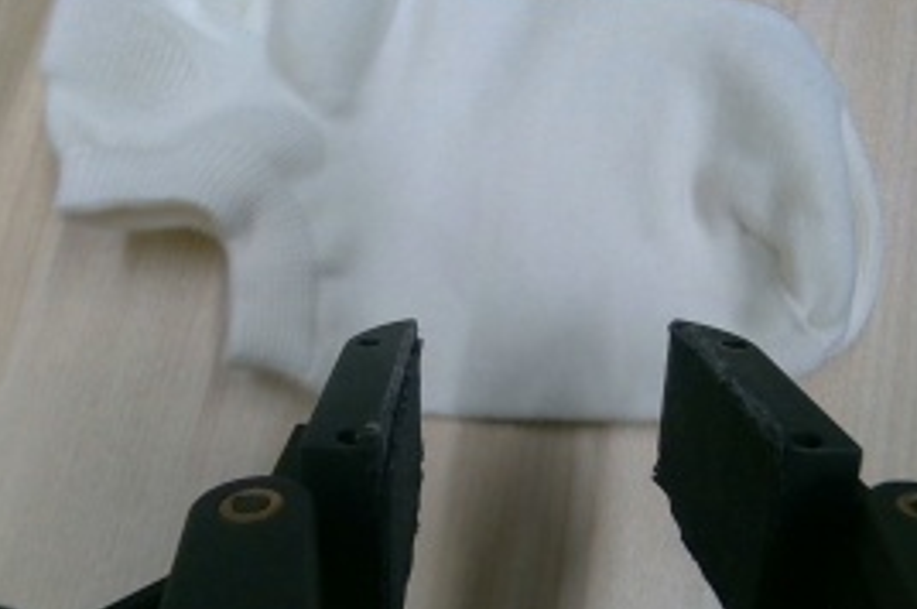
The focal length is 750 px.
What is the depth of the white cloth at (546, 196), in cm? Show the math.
Physical size ~ 16.1 cm
Edges: (48, 91), (878, 266)
Apparent size = sqrt((878 - 48)**2 + (266 - 91)**2) = 848 px
Depth = focal length * physical size / apparent size = 750 * 16.1 / 848 = 14.2 cm
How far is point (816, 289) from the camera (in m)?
0.140
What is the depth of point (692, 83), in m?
0.147
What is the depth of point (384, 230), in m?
0.139
